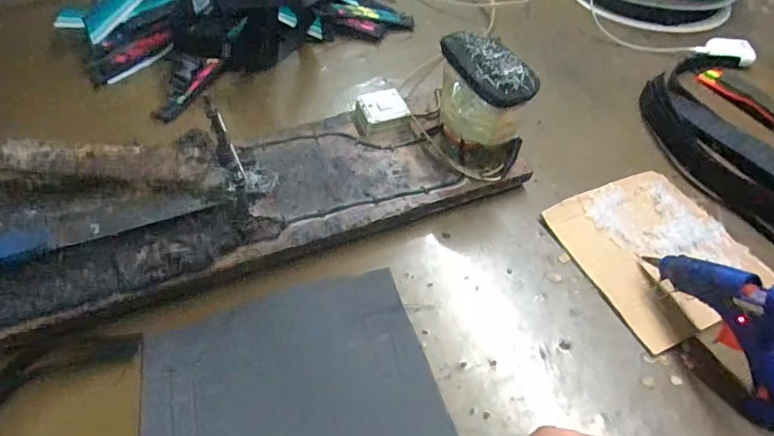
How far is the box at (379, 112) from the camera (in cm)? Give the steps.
Edge pixels: (353, 120), (408, 107)
Physical size ≈ 5.9 cm
Size in pixels = sqrt((408 - 353)^2 + (120 - 107)^2) = 57 px
Focal length ≈ 470 px
Distance = focal length * physical size / size in pixels = 470 * 5.9 / 57 = 48.6 cm
